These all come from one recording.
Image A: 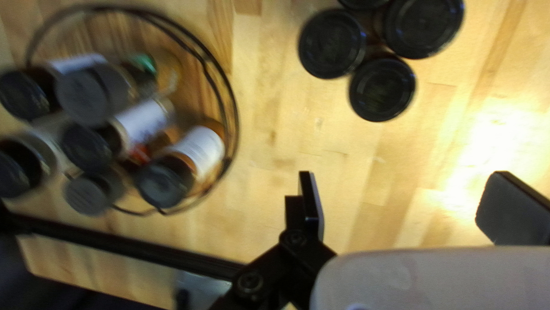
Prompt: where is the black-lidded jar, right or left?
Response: right

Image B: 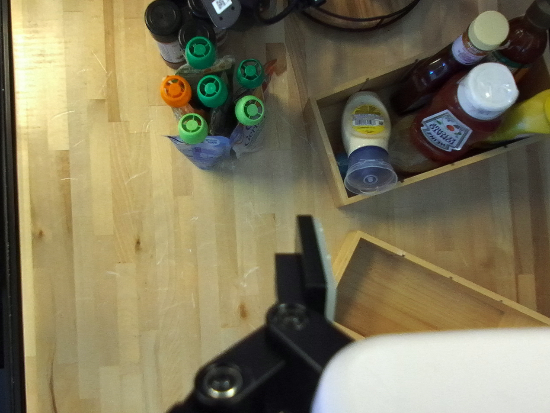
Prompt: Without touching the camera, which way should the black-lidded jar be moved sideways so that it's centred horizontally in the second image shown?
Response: right

